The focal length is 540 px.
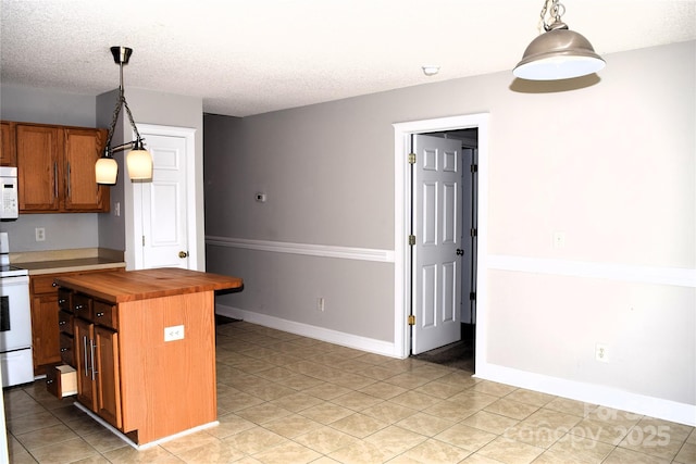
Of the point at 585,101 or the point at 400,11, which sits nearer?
the point at 400,11

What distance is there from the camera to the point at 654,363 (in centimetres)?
358

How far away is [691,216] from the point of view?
11.2ft

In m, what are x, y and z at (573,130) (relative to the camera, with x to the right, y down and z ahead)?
(1.61, -0.72, 3.86)

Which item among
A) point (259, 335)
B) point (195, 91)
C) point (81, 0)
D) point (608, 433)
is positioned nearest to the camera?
point (81, 0)

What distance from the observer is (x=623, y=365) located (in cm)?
371

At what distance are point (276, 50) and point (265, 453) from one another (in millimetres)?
2530

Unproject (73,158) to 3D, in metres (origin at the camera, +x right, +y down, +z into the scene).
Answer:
(-2.45, -0.66, 4.82)

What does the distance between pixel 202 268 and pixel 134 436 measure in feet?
7.59

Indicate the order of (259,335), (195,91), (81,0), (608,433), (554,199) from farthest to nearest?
(259,335) → (195,91) → (554,199) → (608,433) → (81,0)

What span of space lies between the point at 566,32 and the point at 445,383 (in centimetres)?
310

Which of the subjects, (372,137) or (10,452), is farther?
(372,137)

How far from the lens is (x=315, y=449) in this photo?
10.4 ft

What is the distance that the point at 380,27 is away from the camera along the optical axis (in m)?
3.13

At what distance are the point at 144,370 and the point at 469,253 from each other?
4013 millimetres

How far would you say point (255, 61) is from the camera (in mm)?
3873

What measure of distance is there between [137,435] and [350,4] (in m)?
2.71

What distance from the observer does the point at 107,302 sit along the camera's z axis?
318 cm

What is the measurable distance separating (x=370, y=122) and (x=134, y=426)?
328 cm

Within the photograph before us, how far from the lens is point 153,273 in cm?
390

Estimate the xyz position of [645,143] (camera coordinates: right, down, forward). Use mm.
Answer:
(1960, -580, 3559)

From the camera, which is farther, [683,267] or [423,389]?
[423,389]

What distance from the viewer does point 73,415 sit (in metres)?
3.67
